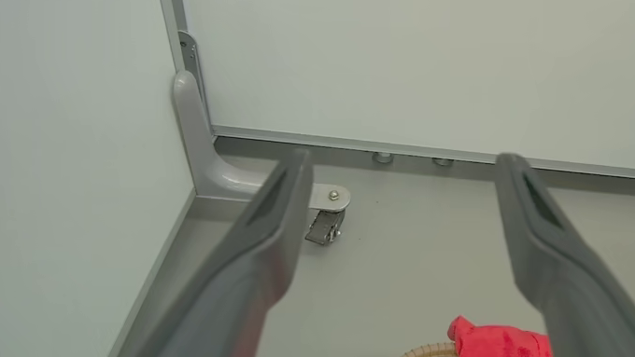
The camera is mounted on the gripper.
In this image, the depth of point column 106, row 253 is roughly 45.8 centimetres.
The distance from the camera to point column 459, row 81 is 62.1 centimetres.
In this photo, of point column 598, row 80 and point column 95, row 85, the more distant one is point column 598, row 80.
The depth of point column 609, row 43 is 54.5 centimetres.
